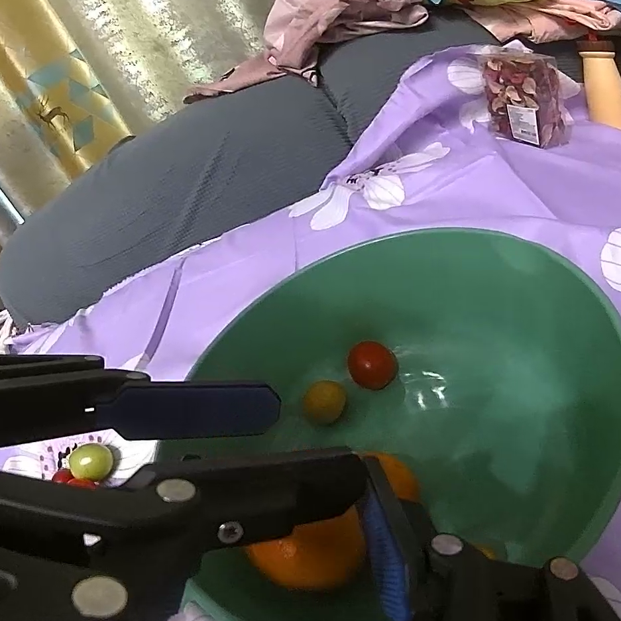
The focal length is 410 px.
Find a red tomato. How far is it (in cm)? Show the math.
Pixel: (372, 365)
Edge pixels: (352, 346), (389, 383)
Apparent span = √((389 - 352)² + (383 - 346)²) = 52 px
Actual span ≈ 3.1 cm
Depth = focal length × actual span / apparent span = 410 × 3.1 / 52 = 24.4 cm
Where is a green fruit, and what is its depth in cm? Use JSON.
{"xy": [91, 461], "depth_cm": 29.3}
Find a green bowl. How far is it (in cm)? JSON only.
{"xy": [607, 355], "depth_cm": 11.4}
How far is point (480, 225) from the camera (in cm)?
27.3
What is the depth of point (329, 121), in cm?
51.3
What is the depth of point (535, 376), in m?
0.18
